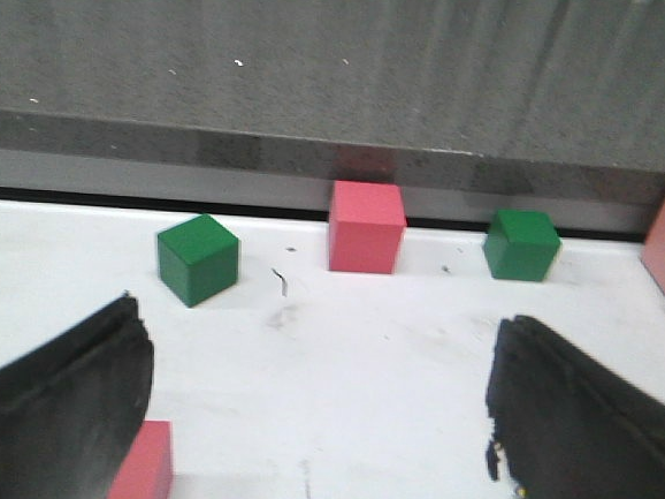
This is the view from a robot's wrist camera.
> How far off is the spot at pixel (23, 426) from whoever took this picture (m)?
0.073 m.
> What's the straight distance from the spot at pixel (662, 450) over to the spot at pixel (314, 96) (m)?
0.521 m.
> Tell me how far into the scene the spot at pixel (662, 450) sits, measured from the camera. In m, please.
0.070 m.
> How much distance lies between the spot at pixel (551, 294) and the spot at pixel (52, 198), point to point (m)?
0.470 m.
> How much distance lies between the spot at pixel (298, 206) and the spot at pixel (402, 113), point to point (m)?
0.138 m.
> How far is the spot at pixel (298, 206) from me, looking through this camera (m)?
0.547 m.
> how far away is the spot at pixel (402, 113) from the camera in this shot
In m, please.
0.553 m.
